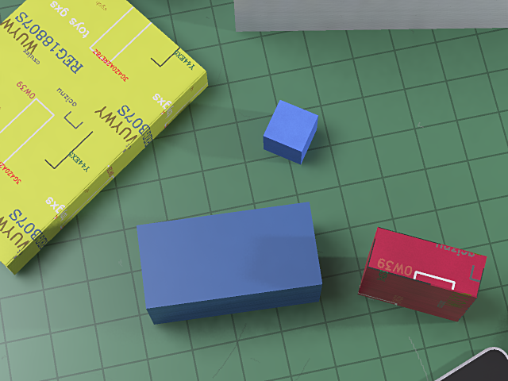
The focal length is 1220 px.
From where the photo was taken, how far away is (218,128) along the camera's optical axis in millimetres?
895

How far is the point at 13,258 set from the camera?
840 mm

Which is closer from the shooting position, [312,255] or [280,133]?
[312,255]

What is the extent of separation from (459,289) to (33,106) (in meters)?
0.328

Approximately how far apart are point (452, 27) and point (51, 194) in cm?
32.1

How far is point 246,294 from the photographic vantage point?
0.801m

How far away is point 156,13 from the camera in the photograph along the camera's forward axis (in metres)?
0.922

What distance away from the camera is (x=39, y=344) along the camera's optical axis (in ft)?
2.790

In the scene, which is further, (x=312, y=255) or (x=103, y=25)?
(x=103, y=25)

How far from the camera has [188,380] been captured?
84.2cm

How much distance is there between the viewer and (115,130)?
86.5 cm

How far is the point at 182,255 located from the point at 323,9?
0.212 m

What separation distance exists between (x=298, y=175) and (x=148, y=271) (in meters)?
0.143

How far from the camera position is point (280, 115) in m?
0.866

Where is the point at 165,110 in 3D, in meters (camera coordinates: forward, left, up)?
(0.870, 0.063, 0.057)

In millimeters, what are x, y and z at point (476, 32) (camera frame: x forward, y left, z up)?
(914, -167, 118)

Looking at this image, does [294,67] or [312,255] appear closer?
[312,255]
